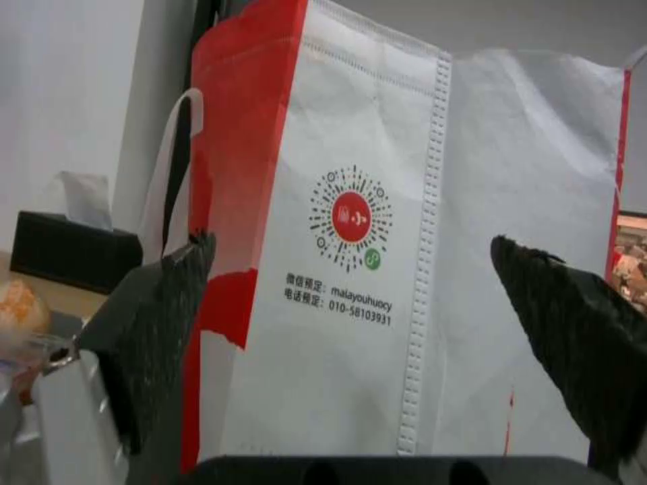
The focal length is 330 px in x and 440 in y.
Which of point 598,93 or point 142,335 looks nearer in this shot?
point 142,335

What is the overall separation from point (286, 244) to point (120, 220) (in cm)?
85.7

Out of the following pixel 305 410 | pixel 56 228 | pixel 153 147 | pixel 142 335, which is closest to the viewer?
pixel 142 335

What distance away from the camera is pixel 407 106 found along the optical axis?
198mm

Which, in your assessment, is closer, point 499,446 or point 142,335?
point 142,335

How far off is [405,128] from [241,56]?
0.364 ft

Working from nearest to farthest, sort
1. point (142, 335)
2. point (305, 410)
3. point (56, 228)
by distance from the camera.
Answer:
point (142, 335), point (305, 410), point (56, 228)

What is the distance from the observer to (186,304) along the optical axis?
101 millimetres

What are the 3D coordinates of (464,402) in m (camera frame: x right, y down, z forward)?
(0.077, 0.067, 0.182)

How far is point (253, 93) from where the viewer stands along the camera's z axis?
0.203 m

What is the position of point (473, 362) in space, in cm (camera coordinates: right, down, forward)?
(8.3, 5.0, 18.4)

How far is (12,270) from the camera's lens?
2.204 feet

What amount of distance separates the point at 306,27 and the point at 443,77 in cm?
8.6

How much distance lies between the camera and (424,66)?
0.201 metres

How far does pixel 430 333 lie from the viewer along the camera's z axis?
0.604 ft

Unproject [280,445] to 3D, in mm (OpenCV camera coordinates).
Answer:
(-24, 81, 175)

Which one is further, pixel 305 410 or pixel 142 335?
pixel 305 410

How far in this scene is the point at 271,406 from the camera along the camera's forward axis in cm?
17.6

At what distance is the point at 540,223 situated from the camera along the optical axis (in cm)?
18.8

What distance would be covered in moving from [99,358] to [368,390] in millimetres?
137

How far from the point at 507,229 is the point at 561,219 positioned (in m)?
0.033

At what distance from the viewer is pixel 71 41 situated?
0.794 metres

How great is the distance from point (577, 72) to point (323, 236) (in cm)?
17.4
